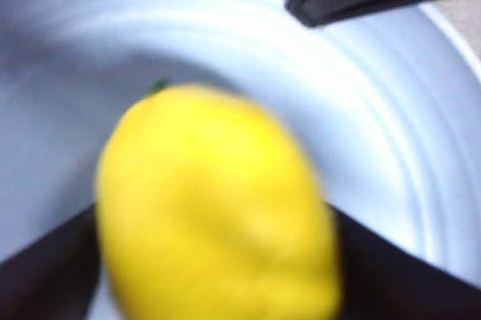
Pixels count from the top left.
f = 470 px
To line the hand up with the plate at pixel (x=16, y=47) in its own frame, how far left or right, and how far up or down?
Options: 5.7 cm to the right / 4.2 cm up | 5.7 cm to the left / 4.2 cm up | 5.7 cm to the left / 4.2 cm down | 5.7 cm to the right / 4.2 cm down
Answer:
5.7 cm to the left / 4.2 cm up
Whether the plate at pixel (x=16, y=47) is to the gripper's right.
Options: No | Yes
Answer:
No
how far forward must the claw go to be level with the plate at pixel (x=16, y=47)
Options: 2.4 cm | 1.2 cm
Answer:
2.4 cm
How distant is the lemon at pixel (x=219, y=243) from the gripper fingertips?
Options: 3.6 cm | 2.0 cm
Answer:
3.6 cm
